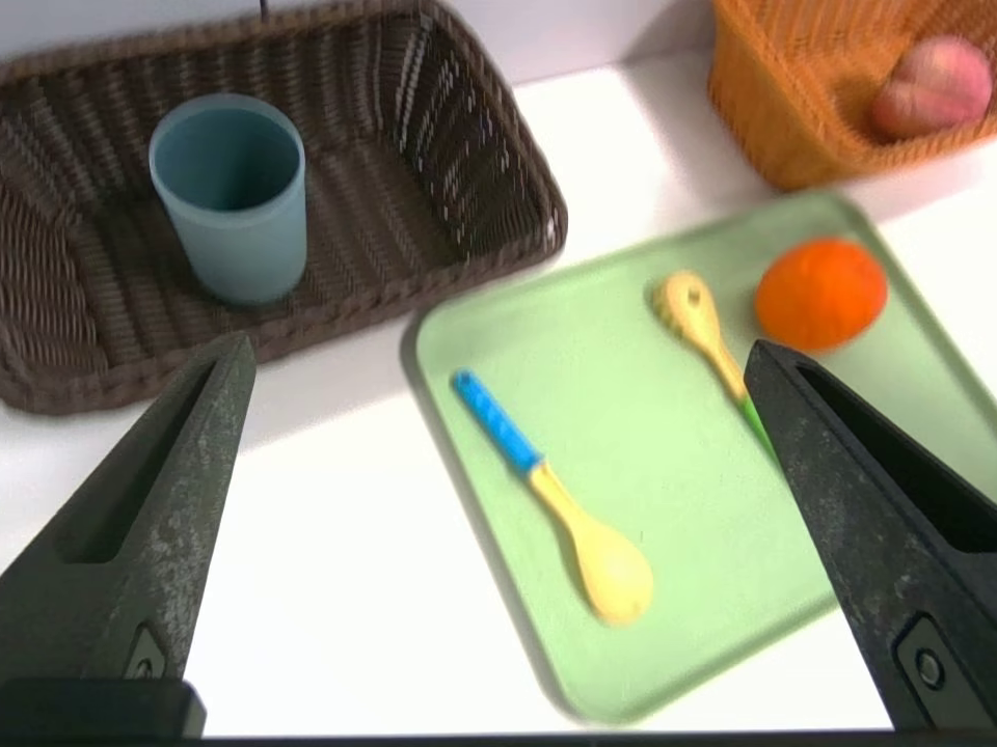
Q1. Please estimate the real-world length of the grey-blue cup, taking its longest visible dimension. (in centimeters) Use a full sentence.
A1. The longest visible dimension of the grey-blue cup is 11.4 centimetres.

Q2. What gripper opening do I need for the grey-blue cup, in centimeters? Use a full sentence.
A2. For the grey-blue cup, the width is 6.7 centimetres.

